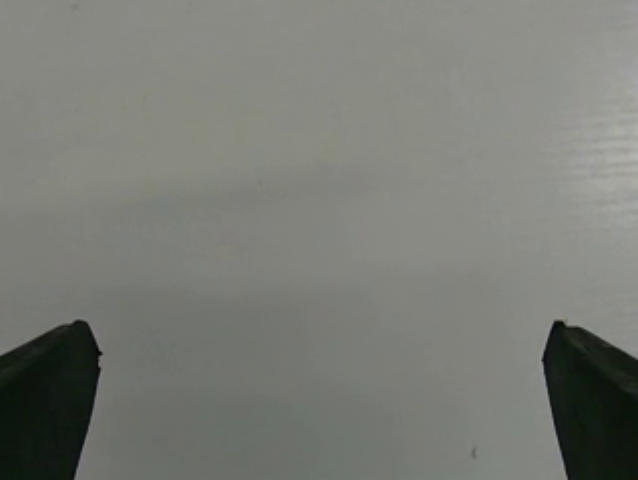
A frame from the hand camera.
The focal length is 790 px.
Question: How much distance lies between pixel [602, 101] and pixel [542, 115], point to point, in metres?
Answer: 0.022 meters

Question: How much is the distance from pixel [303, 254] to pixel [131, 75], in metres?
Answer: 0.100 meters

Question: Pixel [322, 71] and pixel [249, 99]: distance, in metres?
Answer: 0.031 meters

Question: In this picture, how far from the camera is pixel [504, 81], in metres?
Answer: 0.289 meters

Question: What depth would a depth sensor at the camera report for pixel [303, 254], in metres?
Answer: 0.309 meters

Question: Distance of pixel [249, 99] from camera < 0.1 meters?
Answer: no

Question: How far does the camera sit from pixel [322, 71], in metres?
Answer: 0.303 meters

